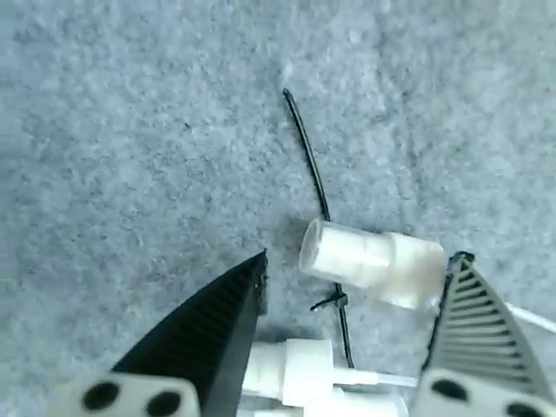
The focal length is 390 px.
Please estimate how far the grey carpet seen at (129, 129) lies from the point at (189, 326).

64 mm

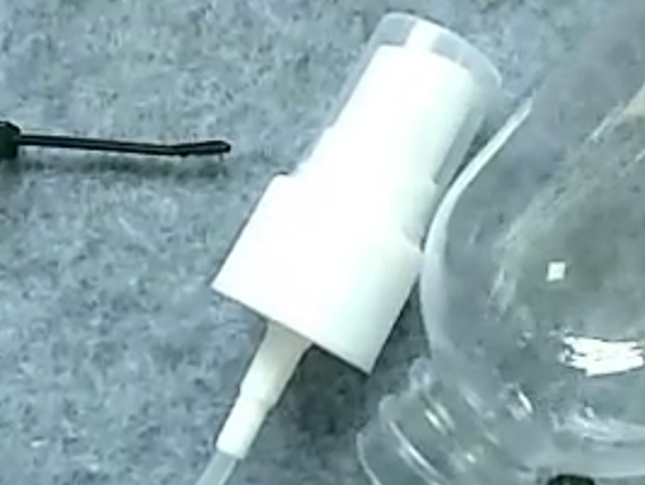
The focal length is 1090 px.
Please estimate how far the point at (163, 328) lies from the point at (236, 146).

28 mm

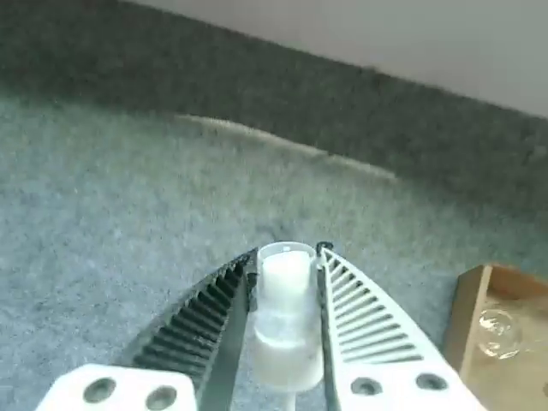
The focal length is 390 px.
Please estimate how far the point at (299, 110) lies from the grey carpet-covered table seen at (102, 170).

179 mm

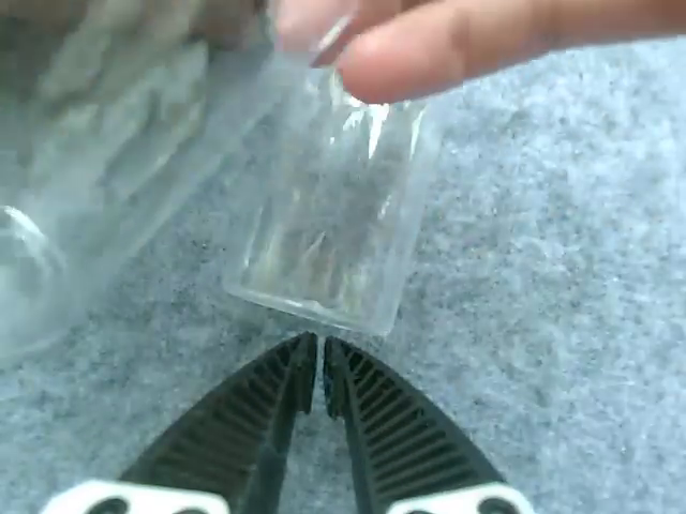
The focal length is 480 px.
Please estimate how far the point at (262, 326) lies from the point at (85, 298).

50 mm

